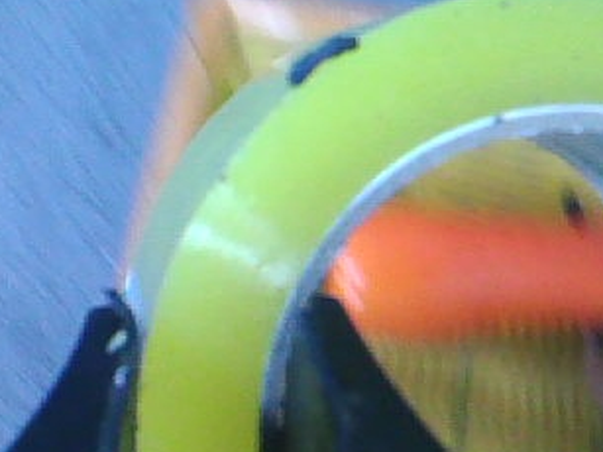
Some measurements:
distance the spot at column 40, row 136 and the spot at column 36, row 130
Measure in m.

0.003 m.

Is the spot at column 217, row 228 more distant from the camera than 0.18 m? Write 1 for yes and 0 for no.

0

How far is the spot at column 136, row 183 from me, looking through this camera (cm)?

37.1 cm.

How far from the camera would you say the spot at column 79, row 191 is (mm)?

366 mm.

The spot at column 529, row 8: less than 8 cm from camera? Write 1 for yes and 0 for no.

0

